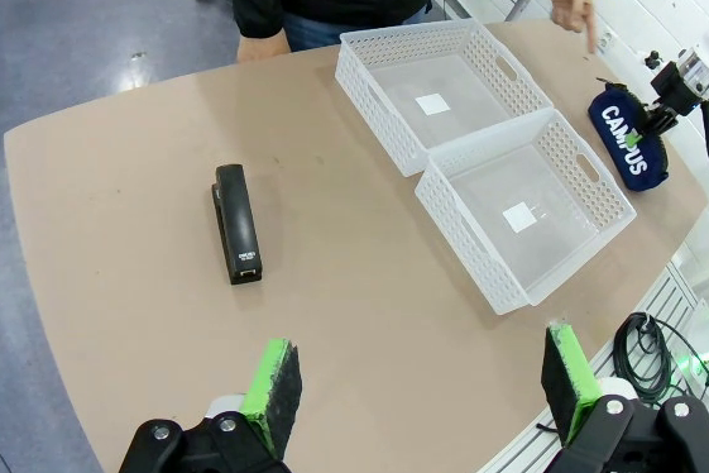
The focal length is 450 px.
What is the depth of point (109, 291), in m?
0.380
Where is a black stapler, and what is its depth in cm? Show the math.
Position in the image: (236, 221)
Edges: (224, 164), (247, 282)
Size in pixels = √((247 − 224)² + (282 − 164)²) = 120 px
Actual size ≈ 12.1 cm
Depth = focal length × actual size ÷ size in pixels = 450 × 12.1 ÷ 120 = 45.4 cm
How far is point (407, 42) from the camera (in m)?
0.675
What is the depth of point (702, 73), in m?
0.603
